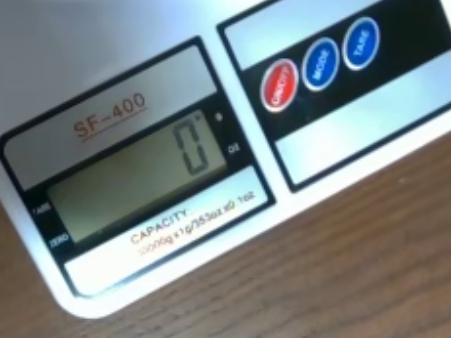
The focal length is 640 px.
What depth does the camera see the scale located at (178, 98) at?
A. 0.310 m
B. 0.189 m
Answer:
B. 0.189 m
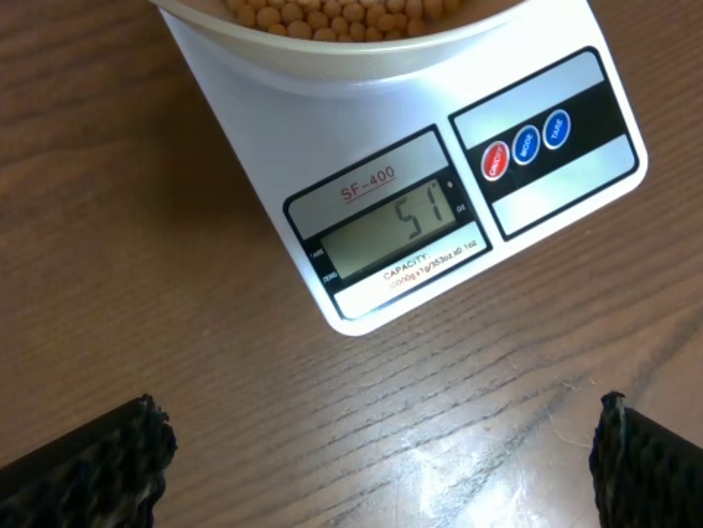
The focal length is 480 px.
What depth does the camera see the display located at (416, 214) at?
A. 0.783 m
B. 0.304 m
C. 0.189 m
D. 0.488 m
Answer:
C. 0.189 m
